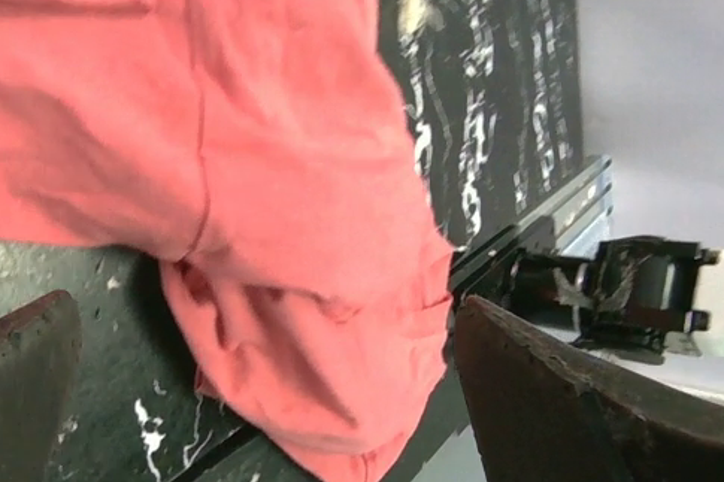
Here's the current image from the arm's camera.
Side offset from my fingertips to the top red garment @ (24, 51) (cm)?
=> Probably 8.0 centimeters left.
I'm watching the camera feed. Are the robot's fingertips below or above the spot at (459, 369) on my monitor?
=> In the photo, the robot's fingertips are above the spot at (459, 369).
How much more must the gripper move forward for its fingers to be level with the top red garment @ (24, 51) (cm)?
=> The top red garment @ (24, 51): 9.8 centimeters.
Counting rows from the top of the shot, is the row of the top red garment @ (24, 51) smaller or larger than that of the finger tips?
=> The row number is smaller for the top red garment @ (24, 51).
